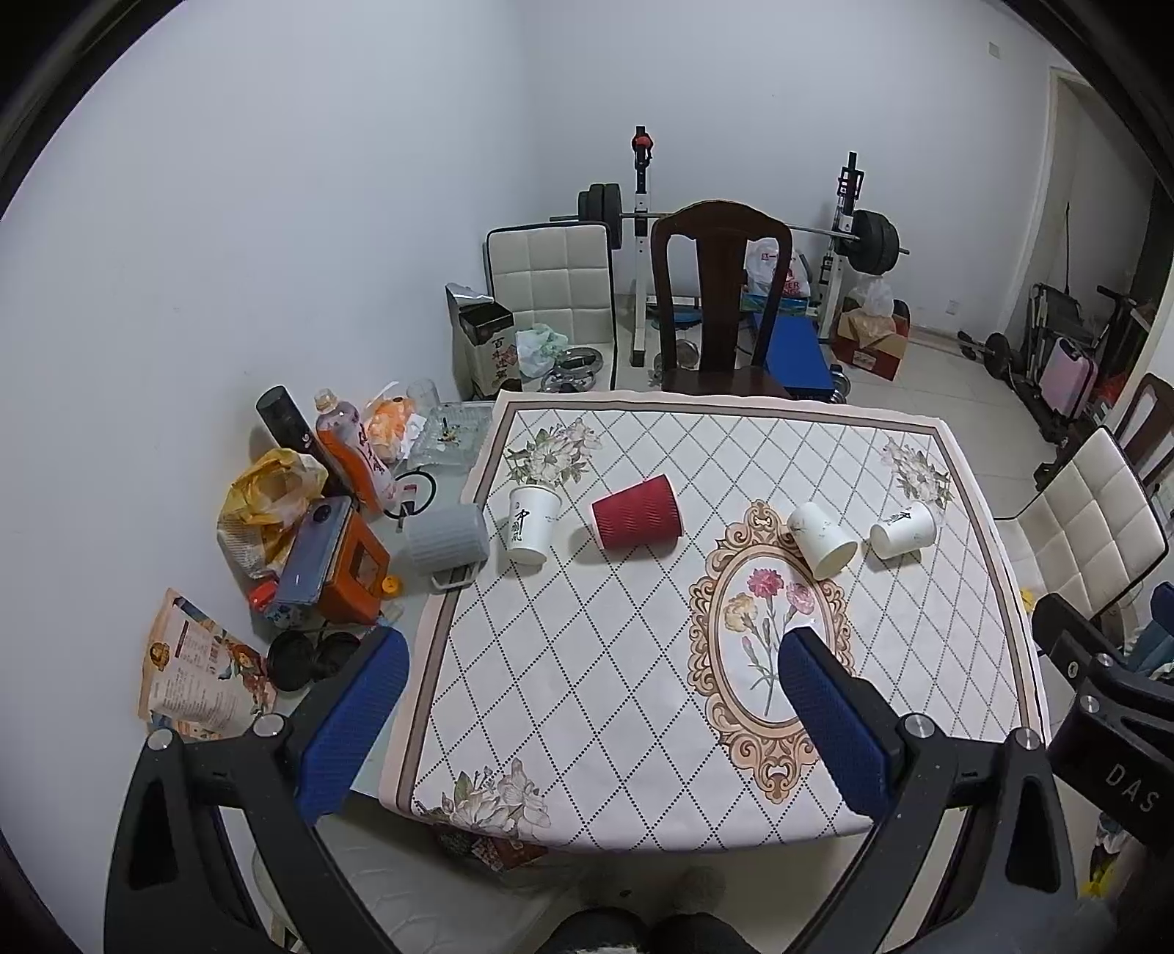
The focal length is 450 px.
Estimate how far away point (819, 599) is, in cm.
52.6
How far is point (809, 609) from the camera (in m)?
0.520
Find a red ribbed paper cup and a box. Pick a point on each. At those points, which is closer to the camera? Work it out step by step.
Red ribbed paper cup: pixel (642, 514), depth ~ 55.5 cm
Box: pixel (882, 359), depth ~ 187.9 cm
Depths: 55.5 < 187.9
Closer to the camera: red ribbed paper cup
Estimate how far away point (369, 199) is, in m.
0.671
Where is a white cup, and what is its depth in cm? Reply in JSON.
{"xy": [821, 538], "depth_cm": 51.7}
